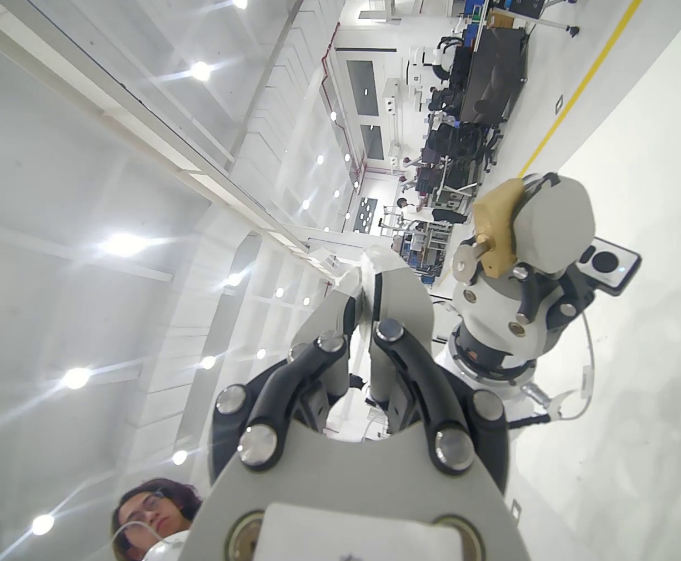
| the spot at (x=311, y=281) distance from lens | 711.8 centimetres |
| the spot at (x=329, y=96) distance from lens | 589.9 centimetres |
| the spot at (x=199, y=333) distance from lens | 446.5 centimetres |
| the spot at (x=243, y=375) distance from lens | 572.0 centimetres |
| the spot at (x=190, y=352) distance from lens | 434.9 centimetres |
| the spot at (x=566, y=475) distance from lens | 34.2 centimetres |
